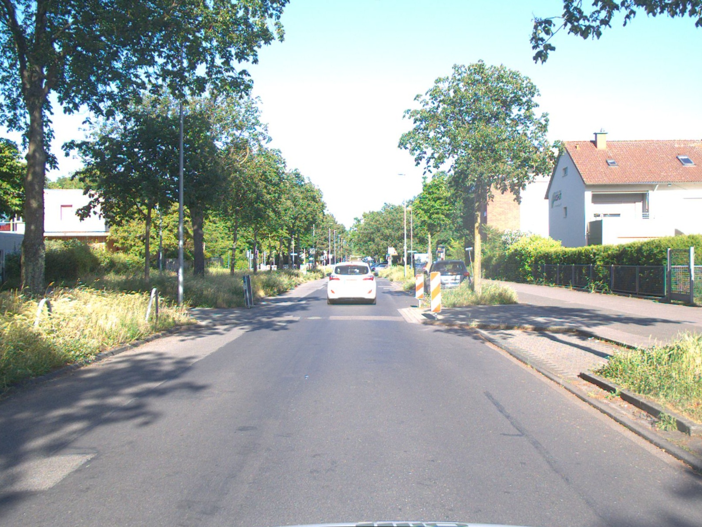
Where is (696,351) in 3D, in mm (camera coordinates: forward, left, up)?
(8061, -3991, -967)

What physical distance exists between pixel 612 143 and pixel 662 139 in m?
3.75

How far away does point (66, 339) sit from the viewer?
1078cm

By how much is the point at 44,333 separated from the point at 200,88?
28.6 feet

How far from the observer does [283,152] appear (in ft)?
135

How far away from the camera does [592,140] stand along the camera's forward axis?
49.2 m

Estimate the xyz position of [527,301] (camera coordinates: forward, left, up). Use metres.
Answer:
(23.73, -5.94, -1.22)

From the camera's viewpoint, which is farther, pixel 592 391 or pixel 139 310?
pixel 139 310

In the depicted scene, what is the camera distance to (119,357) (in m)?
12.1

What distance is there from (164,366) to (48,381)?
5.31 ft

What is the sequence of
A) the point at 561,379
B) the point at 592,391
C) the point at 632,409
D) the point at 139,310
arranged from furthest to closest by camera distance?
the point at 139,310
the point at 561,379
the point at 592,391
the point at 632,409

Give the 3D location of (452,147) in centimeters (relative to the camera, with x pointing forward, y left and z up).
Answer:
(2334, -337, 365)

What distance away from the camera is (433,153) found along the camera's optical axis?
1015 inches

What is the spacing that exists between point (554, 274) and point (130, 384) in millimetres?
29206

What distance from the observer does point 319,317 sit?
1964 cm

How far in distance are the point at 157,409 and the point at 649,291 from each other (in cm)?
2035

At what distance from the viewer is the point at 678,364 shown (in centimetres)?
772

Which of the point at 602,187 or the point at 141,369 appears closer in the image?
the point at 141,369

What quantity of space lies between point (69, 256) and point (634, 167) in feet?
114

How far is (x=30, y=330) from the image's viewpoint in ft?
31.0

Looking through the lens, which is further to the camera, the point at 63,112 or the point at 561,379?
the point at 63,112

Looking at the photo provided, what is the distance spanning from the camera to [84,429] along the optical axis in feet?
22.3

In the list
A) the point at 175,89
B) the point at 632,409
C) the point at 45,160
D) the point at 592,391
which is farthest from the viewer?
the point at 175,89
